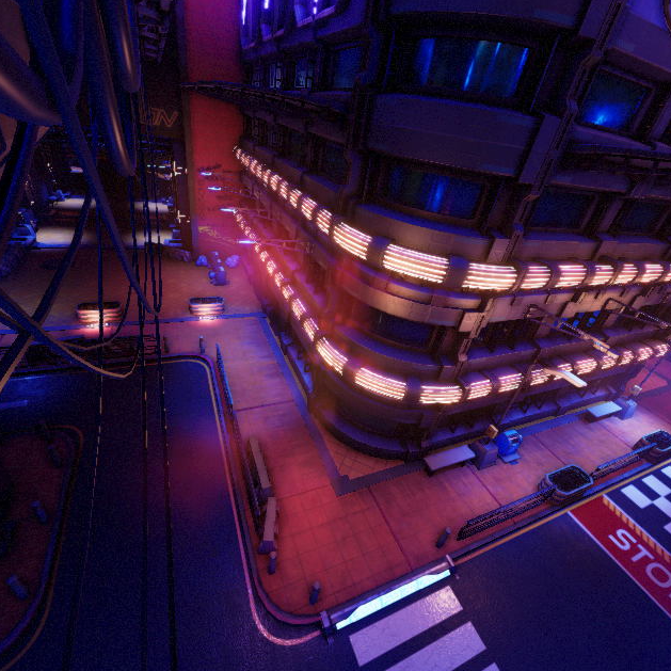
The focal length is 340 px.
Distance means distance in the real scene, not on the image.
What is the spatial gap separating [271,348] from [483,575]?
49.1 feet

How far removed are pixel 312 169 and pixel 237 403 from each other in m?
11.5

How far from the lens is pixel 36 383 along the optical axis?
16095 mm

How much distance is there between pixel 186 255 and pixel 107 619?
1020 inches

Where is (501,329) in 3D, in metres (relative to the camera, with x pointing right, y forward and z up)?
(6.44, 13.23, 0.24)

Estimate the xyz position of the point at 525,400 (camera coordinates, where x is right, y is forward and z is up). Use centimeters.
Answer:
(1011, 1818, -347)

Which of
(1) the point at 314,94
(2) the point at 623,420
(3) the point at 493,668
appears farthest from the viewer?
(2) the point at 623,420

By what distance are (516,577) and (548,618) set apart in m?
1.27

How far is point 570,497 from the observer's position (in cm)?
1462

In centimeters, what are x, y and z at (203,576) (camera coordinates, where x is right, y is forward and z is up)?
(-413, 1059, -753)

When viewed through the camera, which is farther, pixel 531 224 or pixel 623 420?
pixel 623 420

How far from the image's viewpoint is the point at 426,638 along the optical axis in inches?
399

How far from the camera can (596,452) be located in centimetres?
1760

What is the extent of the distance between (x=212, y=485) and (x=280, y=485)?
2.57m

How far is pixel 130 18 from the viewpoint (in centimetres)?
453

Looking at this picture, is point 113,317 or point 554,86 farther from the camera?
point 113,317

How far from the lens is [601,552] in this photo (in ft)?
43.5

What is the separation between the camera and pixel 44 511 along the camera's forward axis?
10.8 metres

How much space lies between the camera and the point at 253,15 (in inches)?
757

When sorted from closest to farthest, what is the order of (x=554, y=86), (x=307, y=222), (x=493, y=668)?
1. (x=554, y=86)
2. (x=493, y=668)
3. (x=307, y=222)

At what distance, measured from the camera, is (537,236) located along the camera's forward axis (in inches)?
440

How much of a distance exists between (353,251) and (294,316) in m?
8.29
